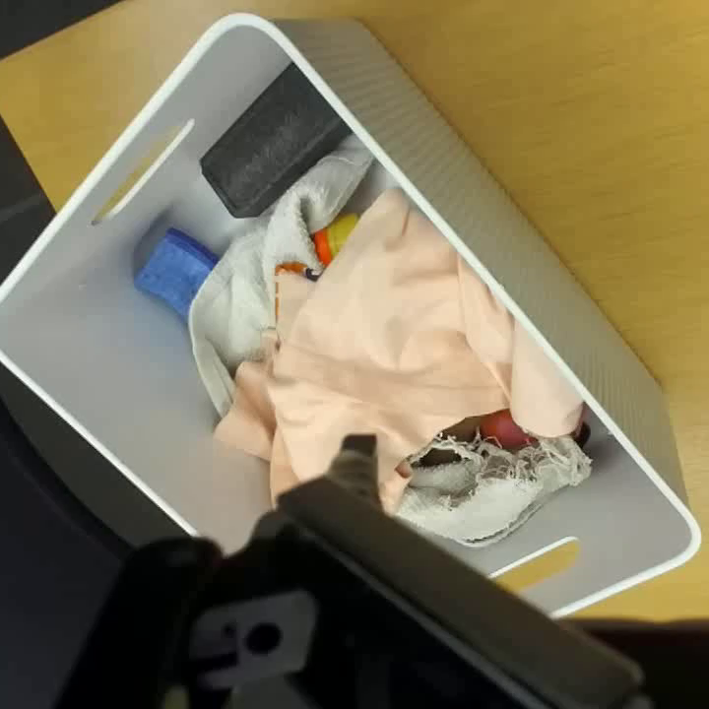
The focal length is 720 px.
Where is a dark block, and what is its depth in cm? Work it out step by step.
Pixel: (275, 142)
Opposite edges: (242, 114), (298, 179)
Size in the image = √((298 - 242)² + (179 - 114)²) = 86 px
Physical size ≈ 5.6 cm
Depth = focal length × physical size / size in the image = 720 × 5.6 / 86 = 46.9 cm
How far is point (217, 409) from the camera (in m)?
0.556
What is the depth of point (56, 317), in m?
0.492
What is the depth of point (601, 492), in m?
0.540
